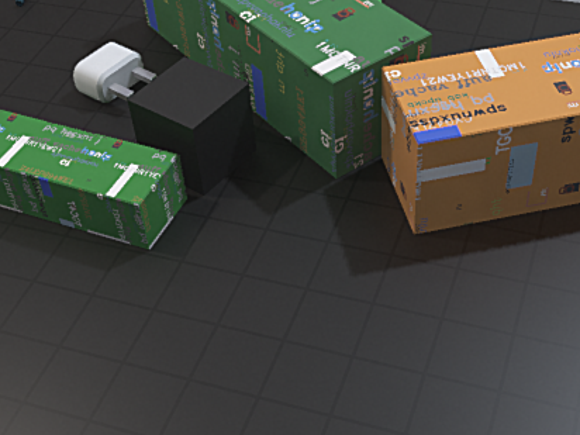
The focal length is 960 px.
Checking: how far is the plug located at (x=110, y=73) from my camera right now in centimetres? about 63.7 centimeters
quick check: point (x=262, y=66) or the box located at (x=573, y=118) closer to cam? the box located at (x=573, y=118)
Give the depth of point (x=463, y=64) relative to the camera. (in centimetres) about 54.2 centimeters
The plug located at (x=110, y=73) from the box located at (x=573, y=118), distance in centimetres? about 30.0 centimeters
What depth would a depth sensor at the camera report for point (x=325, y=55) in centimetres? about 54.9 centimeters
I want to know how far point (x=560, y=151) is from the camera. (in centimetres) about 51.9 centimeters
